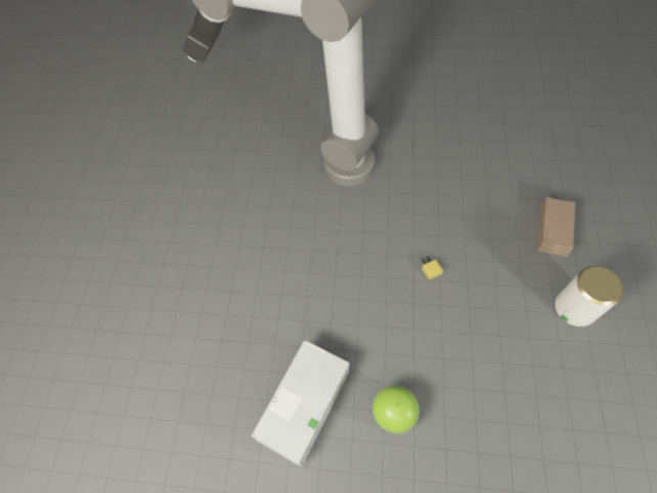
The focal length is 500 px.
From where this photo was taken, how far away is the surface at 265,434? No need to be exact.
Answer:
0.82 metres, roughly.
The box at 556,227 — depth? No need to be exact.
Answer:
It's about 1.02 metres away.
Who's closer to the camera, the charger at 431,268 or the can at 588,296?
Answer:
The can, I think.
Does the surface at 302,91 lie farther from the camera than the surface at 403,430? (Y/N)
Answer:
Y.
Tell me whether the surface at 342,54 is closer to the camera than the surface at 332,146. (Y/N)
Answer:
Y.
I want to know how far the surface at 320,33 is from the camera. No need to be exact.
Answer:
It's about 0.81 metres away.
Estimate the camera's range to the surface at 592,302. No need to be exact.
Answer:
The surface at 592,302 sits about 0.87 metres away.
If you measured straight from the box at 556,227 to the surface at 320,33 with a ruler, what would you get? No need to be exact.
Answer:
Roughly 0.60 metres in a straight line.
